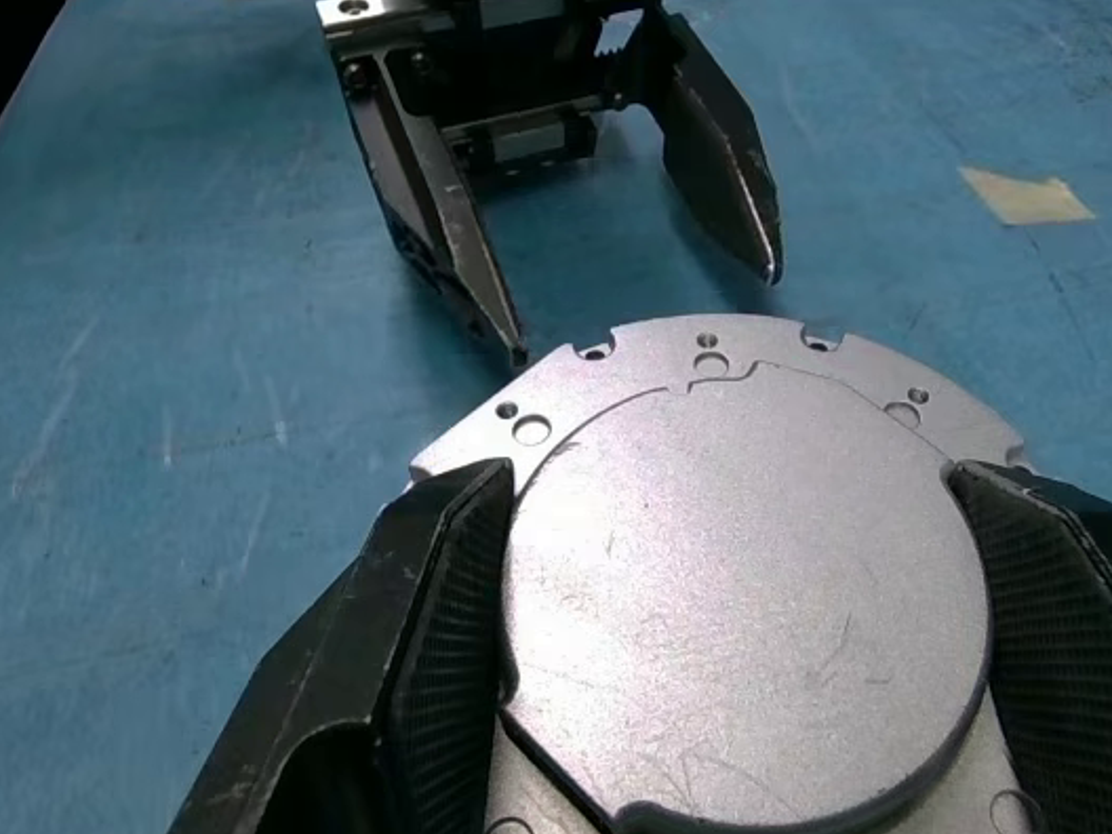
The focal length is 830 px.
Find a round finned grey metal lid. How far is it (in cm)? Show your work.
Location: (748, 613)
Edge pixels: (509, 557), (985, 619)
Size in the image = sqrt((985 - 509)^2 + (619 - 557)^2) = 480 px
Physical size ≈ 5.2 cm
Distance from the camera = focal length * physical size / size in the image = 830 * 5.2 / 480 = 9.0 cm
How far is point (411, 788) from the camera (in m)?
0.06
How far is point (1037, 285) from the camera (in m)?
0.19
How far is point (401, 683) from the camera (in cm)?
6.4
